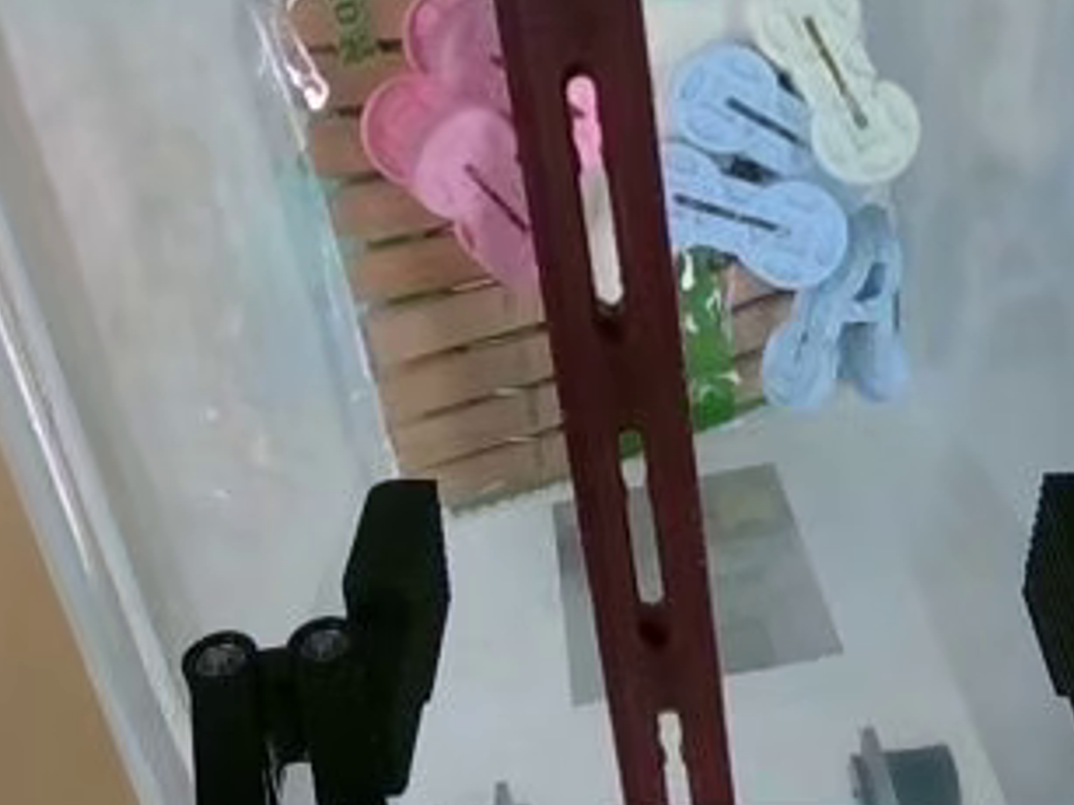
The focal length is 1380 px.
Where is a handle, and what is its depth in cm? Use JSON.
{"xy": [571, 64], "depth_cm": 17.4}
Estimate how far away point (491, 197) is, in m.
0.30
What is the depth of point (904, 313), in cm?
36.5
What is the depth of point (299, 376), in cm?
36.0
